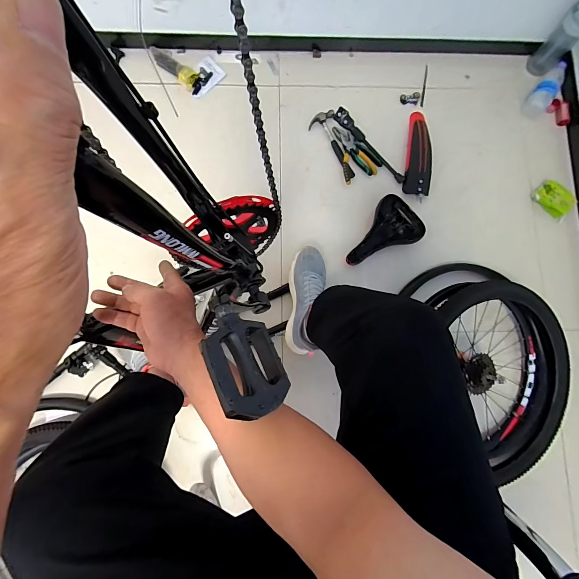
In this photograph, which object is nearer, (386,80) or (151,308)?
(151,308)

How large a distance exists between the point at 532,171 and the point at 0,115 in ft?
4.003

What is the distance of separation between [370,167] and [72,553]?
101.6 cm

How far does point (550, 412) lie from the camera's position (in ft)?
2.814

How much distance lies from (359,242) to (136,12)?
0.882 metres

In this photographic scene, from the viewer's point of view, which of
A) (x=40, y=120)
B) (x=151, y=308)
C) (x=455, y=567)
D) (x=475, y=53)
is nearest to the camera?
(x=40, y=120)

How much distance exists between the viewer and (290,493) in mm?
285

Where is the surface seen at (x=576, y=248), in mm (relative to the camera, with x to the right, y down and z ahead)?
(850, -120, 942)

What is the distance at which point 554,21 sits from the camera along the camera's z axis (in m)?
0.869

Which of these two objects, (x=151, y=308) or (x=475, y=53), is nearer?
(x=151, y=308)

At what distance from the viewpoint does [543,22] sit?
878 millimetres

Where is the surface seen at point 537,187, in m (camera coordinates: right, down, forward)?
(0.741, -0.305, 0.953)

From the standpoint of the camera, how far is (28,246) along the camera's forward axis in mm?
88

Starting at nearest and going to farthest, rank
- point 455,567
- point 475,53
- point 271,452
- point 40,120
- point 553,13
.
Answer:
1. point 40,120
2. point 455,567
3. point 271,452
4. point 553,13
5. point 475,53

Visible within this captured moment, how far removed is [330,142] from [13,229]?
3.292ft

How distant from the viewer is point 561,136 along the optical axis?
0.931 metres

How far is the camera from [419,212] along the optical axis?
0.956 metres

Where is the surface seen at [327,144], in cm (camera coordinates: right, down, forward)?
(11.6, -44.0, 96.9)

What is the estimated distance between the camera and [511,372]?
3.036ft

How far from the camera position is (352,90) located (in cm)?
101.3

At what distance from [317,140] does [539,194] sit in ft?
2.236

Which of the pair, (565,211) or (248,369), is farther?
(565,211)

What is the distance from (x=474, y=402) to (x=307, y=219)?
0.691m
